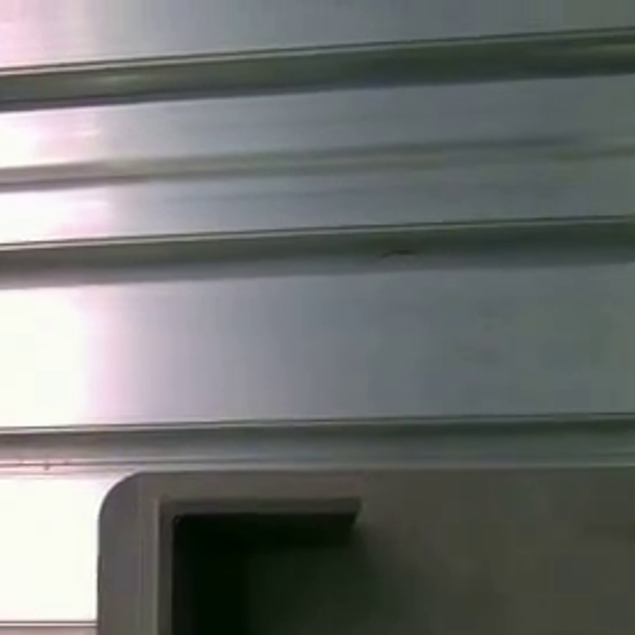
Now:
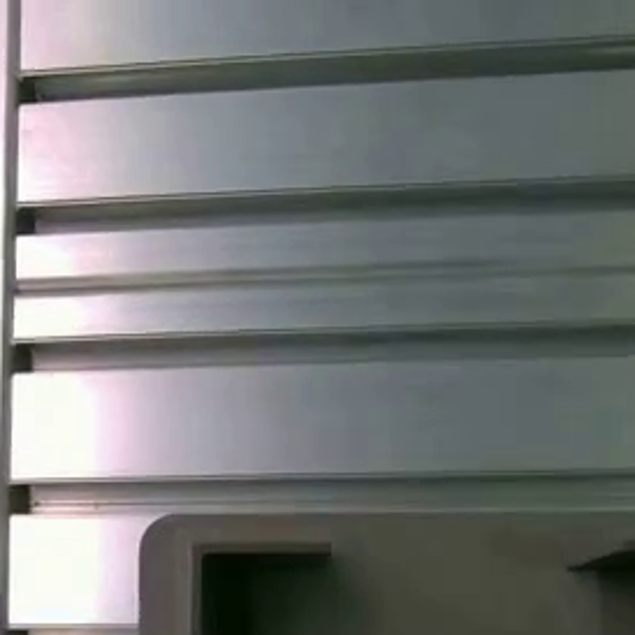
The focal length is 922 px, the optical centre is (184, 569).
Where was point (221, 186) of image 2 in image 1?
[209, 49]
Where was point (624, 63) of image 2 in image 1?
out of view
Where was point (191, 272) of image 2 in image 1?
[170, 160]
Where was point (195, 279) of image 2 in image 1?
[176, 169]
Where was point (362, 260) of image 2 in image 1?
[395, 142]
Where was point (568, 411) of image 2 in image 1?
out of view
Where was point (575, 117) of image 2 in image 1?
out of view
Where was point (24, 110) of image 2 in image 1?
out of view
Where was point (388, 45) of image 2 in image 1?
out of view
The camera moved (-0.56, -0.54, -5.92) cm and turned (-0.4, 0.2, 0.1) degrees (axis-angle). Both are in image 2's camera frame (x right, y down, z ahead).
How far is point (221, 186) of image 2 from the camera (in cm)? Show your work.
Match in image 1: (209, 49)
Lens distortion: too large to triangulate
Depth by eye ≈ 24.7 cm
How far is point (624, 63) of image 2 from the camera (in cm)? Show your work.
Match in image 1: out of view, so can't triangulate
Depth by eye ≈ 24.6 cm
